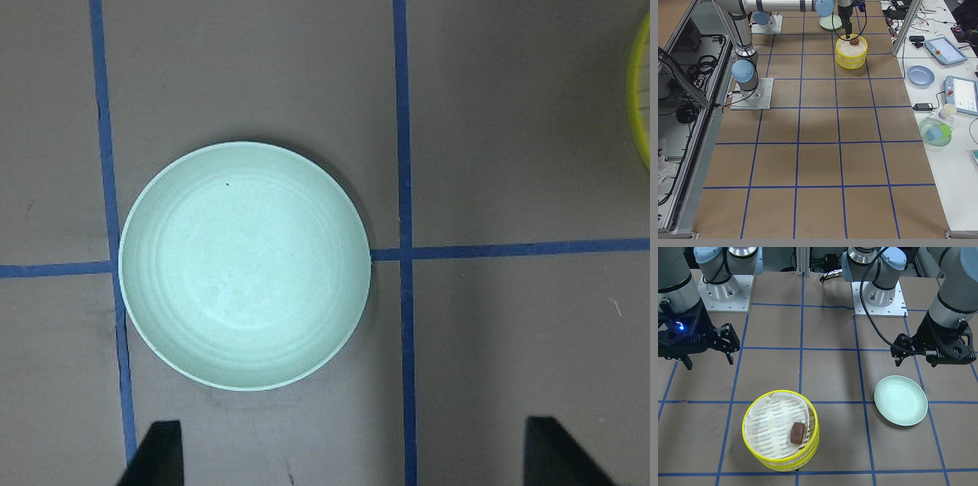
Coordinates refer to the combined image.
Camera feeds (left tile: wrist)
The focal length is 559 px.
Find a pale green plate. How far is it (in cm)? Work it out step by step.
Position in the image: (247, 285)
Endpoints: (119, 265), (369, 265)
Apparent span = 369 - 119 = 250 px
True span ~ 20.2 cm
Distance = focal length * true span / apparent span = 559 * 20.2 / 250 = 45.2 cm
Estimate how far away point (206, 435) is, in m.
0.488
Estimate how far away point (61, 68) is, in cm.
46.2
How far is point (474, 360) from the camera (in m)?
0.471
